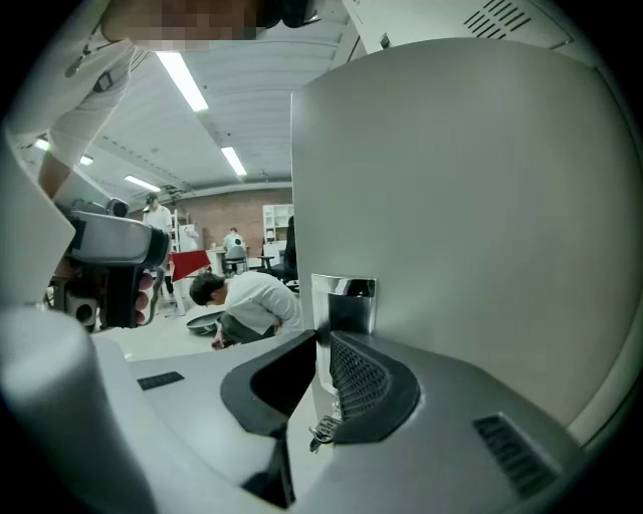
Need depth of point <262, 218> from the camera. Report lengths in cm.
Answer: 426 cm
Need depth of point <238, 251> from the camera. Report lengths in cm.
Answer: 327 cm
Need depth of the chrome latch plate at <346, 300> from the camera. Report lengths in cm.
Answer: 10 cm
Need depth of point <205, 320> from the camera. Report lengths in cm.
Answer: 118 cm
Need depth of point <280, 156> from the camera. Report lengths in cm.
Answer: 322 cm
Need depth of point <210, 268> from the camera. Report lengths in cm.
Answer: 219 cm
